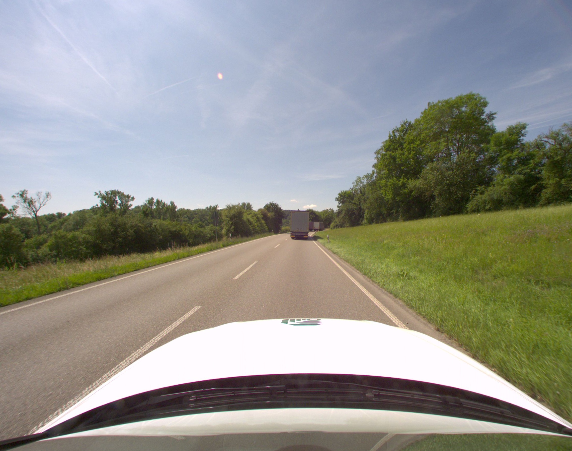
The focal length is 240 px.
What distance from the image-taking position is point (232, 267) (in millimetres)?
9728

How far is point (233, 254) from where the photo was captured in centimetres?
1429

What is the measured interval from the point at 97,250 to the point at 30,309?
137 ft

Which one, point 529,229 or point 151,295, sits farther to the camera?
point 529,229

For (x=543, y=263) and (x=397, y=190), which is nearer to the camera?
(x=543, y=263)

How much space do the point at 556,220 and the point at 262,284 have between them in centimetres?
1169

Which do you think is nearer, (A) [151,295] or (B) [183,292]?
(A) [151,295]

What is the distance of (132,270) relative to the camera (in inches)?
364

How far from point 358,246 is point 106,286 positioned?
1369cm

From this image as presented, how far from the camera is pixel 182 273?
8.56 metres

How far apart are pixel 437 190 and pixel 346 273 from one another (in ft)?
97.3

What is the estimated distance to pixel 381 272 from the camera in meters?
7.19

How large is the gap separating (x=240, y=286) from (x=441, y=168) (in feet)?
113

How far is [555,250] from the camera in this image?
6246 millimetres

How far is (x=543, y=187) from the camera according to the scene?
22.2 metres

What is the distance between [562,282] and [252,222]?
40.0 meters

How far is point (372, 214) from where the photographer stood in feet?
208

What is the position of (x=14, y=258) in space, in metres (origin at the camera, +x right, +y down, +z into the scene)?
(-29.83, 3.63, 28.17)

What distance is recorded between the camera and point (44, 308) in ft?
16.6

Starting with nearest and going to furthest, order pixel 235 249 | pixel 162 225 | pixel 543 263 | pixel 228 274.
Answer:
pixel 543 263 → pixel 228 274 → pixel 235 249 → pixel 162 225

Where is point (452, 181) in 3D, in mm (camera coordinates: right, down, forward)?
(21223, -5546, 29824)

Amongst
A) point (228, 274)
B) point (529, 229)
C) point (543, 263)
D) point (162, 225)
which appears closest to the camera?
point (543, 263)

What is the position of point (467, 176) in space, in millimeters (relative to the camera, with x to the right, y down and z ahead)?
(22885, -6020, 29353)
